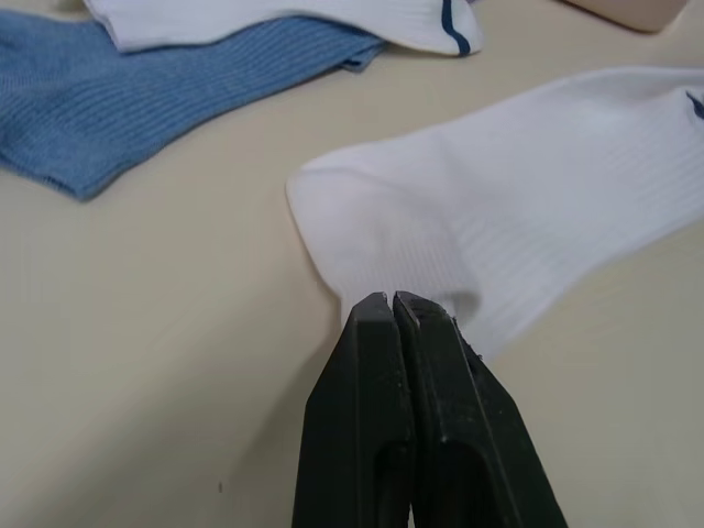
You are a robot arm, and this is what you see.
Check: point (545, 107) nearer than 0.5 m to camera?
Yes.
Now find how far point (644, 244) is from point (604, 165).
Roughly 3.7 cm.
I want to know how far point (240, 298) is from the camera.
12.0 cm or so.
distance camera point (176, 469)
Around 9.3 cm.
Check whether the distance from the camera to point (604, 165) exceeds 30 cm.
No.
